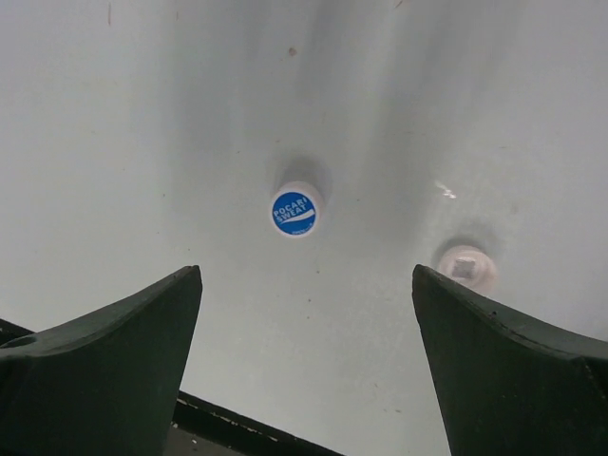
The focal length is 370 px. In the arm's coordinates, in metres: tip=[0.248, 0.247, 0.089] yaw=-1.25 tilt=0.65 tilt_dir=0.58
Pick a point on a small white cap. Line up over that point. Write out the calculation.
Small white cap: at (298, 204)
Where the gripper would land: (330, 226)
Gap right in the image ≈ -0.015 m
Gap up in the image ≈ 0.016 m
Image right, in the arm's axes = (cos(yaw), sin(yaw)) = (cos(-1.25), sin(-1.25)) = (0.315, -0.949)
Image up, in the arm's axes = (-sin(yaw), cos(yaw)) = (0.949, 0.315)
Move = gap right × image right + gap up × image up = -0.015 × (0.315, -0.949) + 0.016 × (0.949, 0.315) = (0.010, 0.019) m
New position = tip + move = (0.248, 0.247) + (0.010, 0.019) = (0.258, 0.266) m
Distance to move = √(0.010² + 0.019²) = 0.021 m
Lined up before moving (within 0.02 m)? 0.021 ≥ 0.02, so no
